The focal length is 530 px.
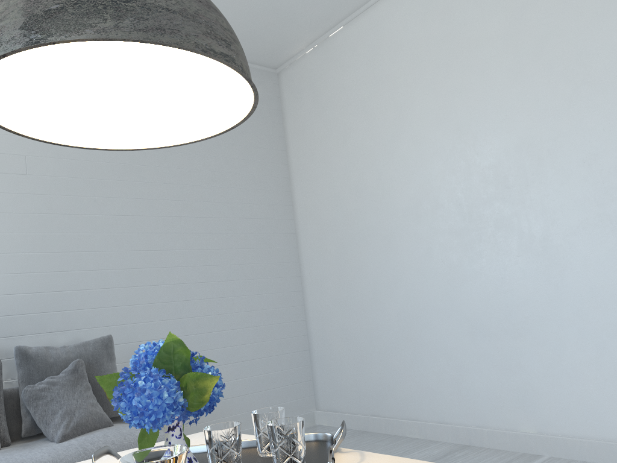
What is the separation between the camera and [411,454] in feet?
12.6

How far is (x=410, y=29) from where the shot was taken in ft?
14.2

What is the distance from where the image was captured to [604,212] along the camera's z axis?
3.18 metres

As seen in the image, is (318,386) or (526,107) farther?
(318,386)

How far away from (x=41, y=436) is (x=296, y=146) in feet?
11.2

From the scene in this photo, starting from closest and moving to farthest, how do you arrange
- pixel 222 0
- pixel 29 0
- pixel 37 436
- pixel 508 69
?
1. pixel 29 0
2. pixel 37 436
3. pixel 508 69
4. pixel 222 0

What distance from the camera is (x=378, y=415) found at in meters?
4.62

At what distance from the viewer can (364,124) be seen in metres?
4.72

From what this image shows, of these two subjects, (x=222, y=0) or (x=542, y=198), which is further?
(x=222, y=0)

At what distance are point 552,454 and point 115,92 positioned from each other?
3360 mm

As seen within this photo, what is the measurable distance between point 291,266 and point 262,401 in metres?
1.33

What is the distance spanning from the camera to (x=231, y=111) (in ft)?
4.57

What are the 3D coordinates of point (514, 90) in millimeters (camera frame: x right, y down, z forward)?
(1398, -1019, 3620)

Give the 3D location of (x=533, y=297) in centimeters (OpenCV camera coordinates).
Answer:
(149, 37, 353)

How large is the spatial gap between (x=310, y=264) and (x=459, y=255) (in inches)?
68.8

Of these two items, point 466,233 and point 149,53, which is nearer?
point 149,53

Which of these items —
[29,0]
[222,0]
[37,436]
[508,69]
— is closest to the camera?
[29,0]

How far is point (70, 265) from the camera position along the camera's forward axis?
4078mm

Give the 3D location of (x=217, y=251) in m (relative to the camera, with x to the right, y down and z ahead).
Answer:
(-0.83, 0.09, 4.90)

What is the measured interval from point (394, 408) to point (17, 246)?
320cm

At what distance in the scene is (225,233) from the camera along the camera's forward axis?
196 inches

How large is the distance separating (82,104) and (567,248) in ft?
9.77

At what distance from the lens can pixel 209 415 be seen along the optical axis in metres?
4.57
